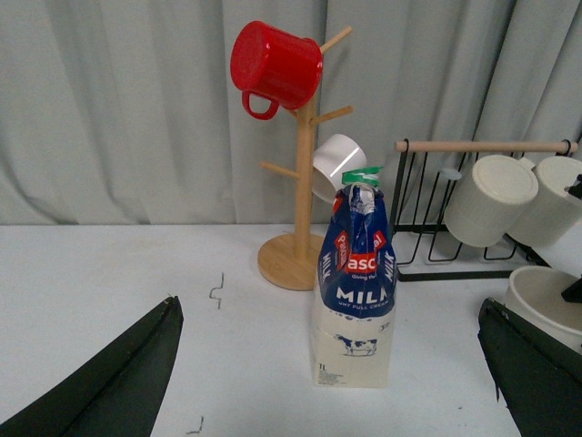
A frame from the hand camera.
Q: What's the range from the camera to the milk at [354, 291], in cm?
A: 28.0 cm
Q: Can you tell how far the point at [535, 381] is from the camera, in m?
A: 0.079 m
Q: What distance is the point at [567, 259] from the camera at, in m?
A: 0.555 m
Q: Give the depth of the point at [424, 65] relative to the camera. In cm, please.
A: 47.5 cm
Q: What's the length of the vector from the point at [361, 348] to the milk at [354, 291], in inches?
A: 2.7 in
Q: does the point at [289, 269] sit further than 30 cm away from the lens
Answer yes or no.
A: yes
